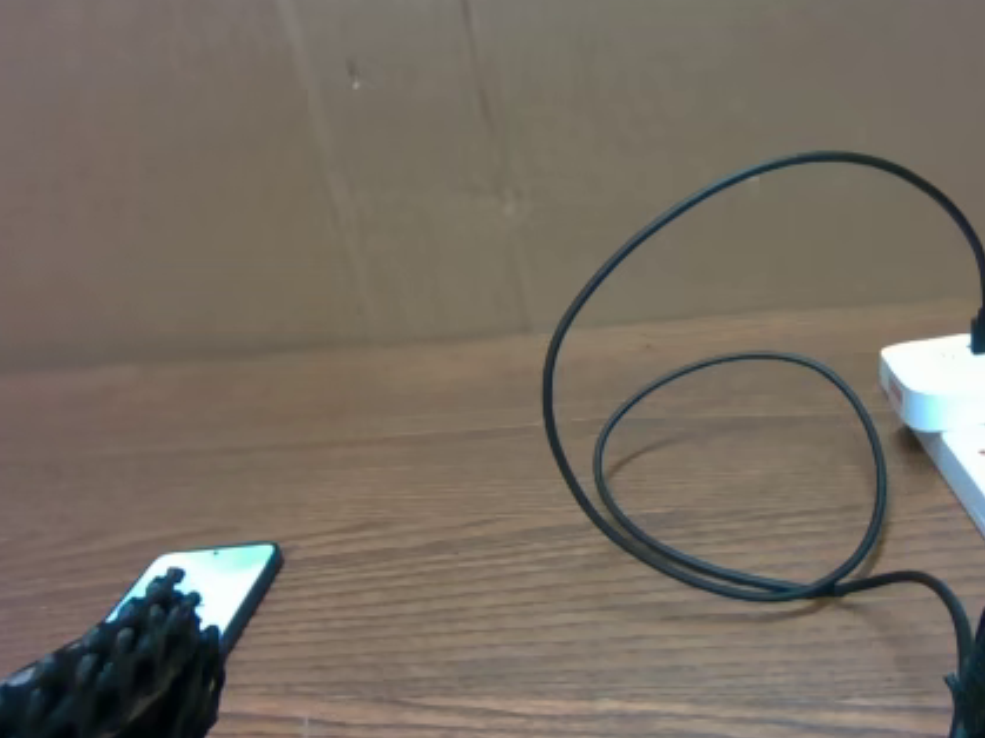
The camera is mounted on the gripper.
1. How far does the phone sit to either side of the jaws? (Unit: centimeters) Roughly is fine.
20 left
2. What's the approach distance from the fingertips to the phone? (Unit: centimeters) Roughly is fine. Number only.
24
